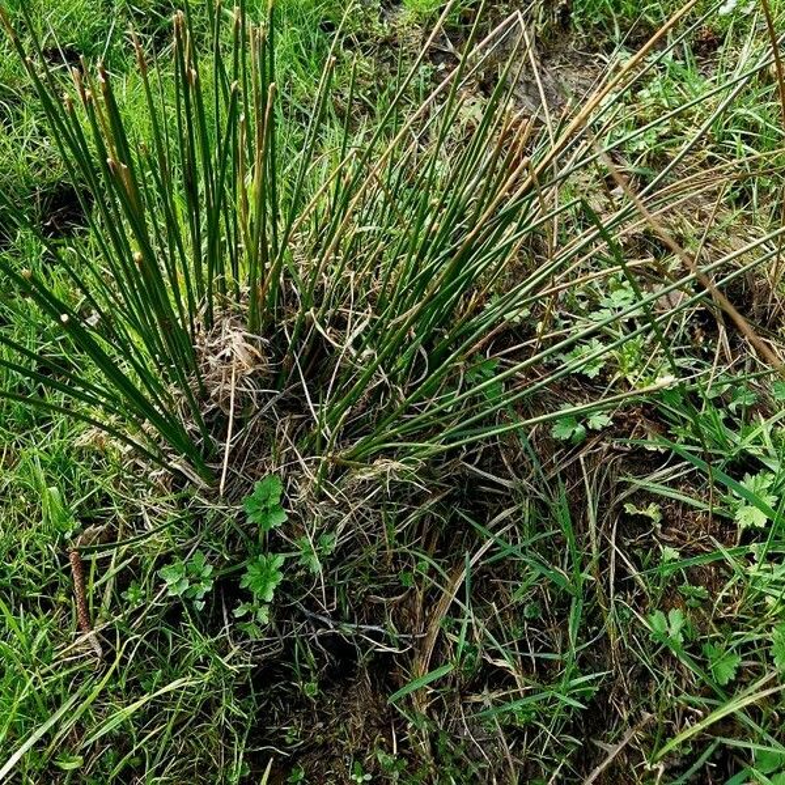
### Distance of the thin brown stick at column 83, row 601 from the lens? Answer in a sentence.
The thin brown stick at column 83, row 601 sits 0.836 metres from the camera.

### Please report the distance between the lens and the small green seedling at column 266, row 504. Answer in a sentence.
The estimated depth of the small green seedling at column 266, row 504 from the camera is 0.847 metres.

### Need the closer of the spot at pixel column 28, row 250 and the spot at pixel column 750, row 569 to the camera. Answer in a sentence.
Weighing the spot at pixel column 28, row 250 against the spot at pixel column 750, row 569 for camera distance, the nearer is the spot at pixel column 750, row 569.

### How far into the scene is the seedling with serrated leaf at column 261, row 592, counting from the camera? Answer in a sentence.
In this image, the depth of the seedling with serrated leaf at column 261, row 592 is roughly 0.831 metres.

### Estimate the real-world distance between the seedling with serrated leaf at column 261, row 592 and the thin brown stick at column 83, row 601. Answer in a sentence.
The Euclidean distance from the seedling with serrated leaf at column 261, row 592 to the thin brown stick at column 83, row 601 measures 0.112 metres.

